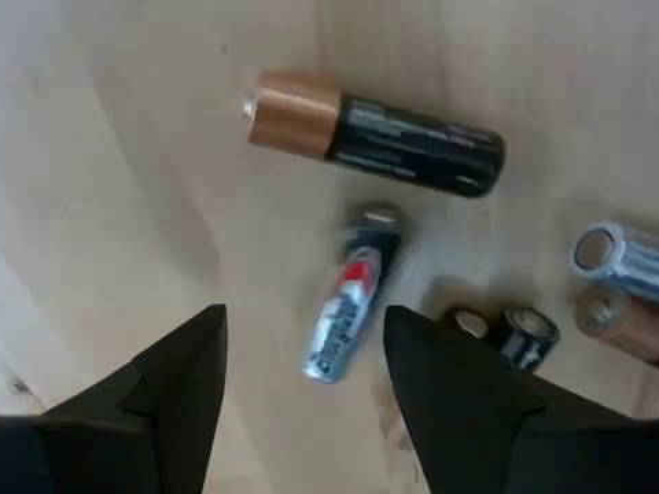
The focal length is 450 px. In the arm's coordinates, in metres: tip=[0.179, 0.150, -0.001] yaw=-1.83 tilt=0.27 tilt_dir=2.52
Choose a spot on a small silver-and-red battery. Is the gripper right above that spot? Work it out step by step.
Small silver-and-red battery: at (350, 314)
Going straight down, the gripper lands at: (313, 311)
Offset right in the image ≈ 0.009 m
Offset up in the image ≈ 0.002 m
Image right, in the arm's axes = (cos(yaw), sin(yaw)) = (cos(-1.83), sin(-1.83)) = (-0.256, -0.967)
Image up, in the arm's axes = (-sin(yaw), cos(yaw)) = (0.967, -0.256)
Move = offset right × image right + offset up × image up = 0.009 × (-0.256, -0.967) + 0.002 × (0.967, -0.256) = (0.000, -0.009) m
New position = tip + move = (0.179, 0.150) + (0.000, -0.009) = (0.179, 0.141) m
Length of the move = √(0.000² + (-0.009)²) = 0.009 m
Lined up (within 0.02 m)? 0.009 < 0.02, so yes
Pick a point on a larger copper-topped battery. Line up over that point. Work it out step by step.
Larger copper-topped battery: at (376, 135)
Going straight down, the gripper lands at: (313, 311)
Offset right in the image ≈ 0.009 m
Offset up in the image ≈ 0.048 m
Image right, in the arm's axes = (cos(yaw), sin(yaw)) = (cos(-1.83), sin(-1.83)) = (-0.256, -0.967)
Image up, in the arm's axes = (-sin(yaw), cos(yaw)) = (0.967, -0.256)
Move = offset right × image right + offset up × image up = 0.009 × (-0.256, -0.967) + 0.048 × (0.967, -0.256) = (0.044, -0.021) m
New position = tip + move = (0.179, 0.150) + (0.044, -0.021) = (0.223, 0.129) m
Length of the move = √(0.044² + (-0.021)²) = 0.049 m
Lined up before moving (within 0.02 m)? 0.049 ≥ 0.02, so no
